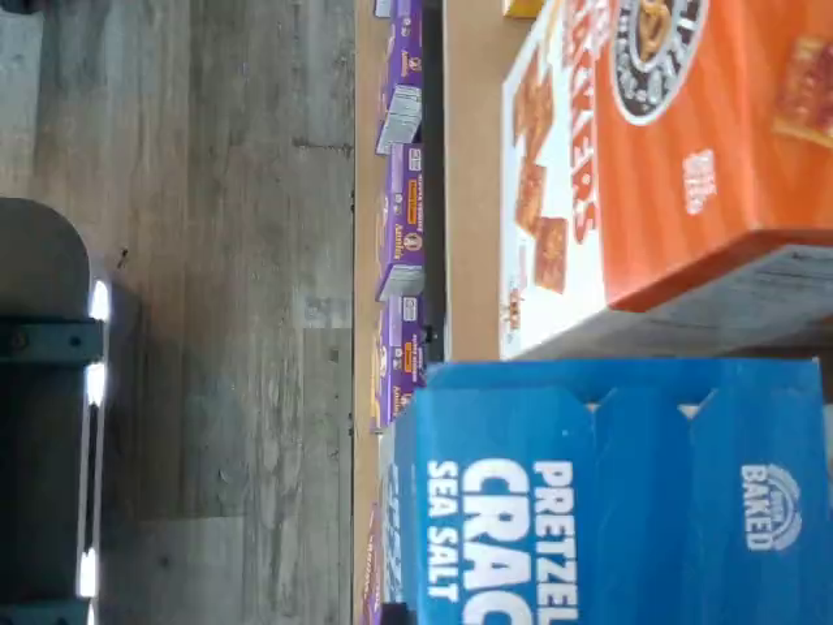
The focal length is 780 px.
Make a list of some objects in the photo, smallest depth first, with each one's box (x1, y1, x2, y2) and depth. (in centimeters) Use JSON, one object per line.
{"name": "orange cracker box", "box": [500, 0, 833, 358], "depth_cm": 19.7}
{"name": "purple box", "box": [371, 297, 424, 432], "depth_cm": 81.7}
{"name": "purple box", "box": [376, 145, 424, 301], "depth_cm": 84.5}
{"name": "purple box", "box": [361, 504, 384, 625], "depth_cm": 87.1}
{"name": "purple box", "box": [376, 0, 423, 155], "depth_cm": 91.8}

